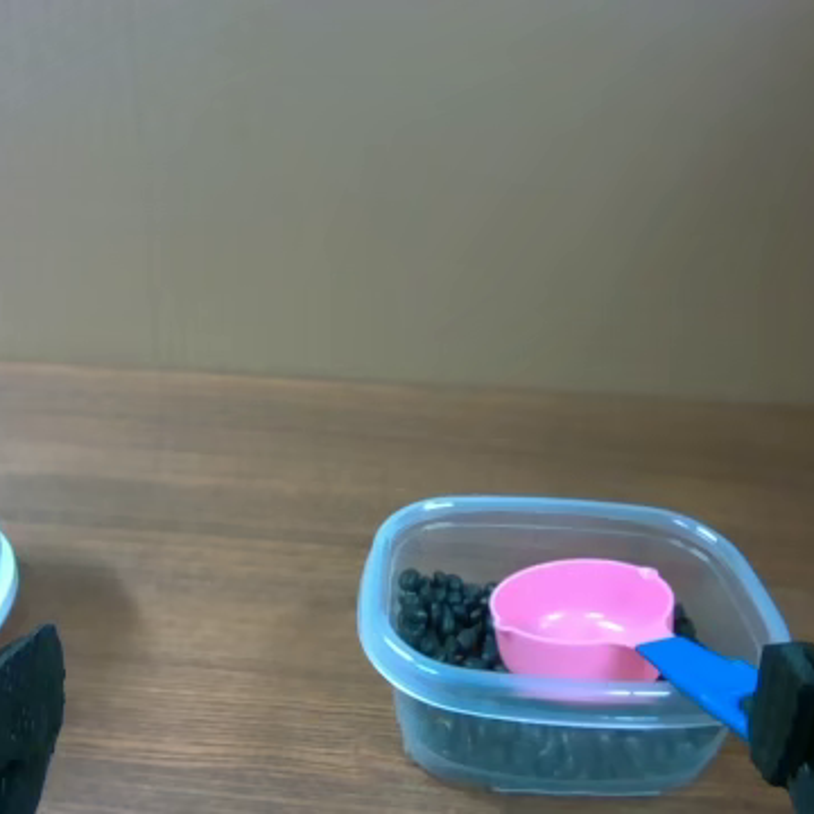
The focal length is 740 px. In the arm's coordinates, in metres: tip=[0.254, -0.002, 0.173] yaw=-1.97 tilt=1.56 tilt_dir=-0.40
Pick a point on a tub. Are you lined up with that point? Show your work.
Tub: pixel (552, 754)
Spot straight below the gripper: below the picture
Gap right in the picture: about 0.056 m
Gap up in the picture: about 0.112 m
Picture right, in the arm's axes = (cos(yaw), sin(yaw)) = (cos(-1.97), sin(-1.97)) = (-0.389, -0.921)
Picture up, in the arm's axes = (-sin(yaw), cos(yaw)) = (0.921, -0.389)
Move = gap right * picture right + gap up * picture up = 0.056 * (-0.389, -0.921) + 0.112 * (0.921, -0.389) = (0.081, -0.095) m
Target = tip + move = (0.254, -0.002) + (0.081, -0.095) = (0.335, -0.097) m
Distance to move = sqrt(0.081^2 + (-0.095)^2) = 0.125 m
Lined up (within 0.02 m)? 0.125 >= 0.02, so no
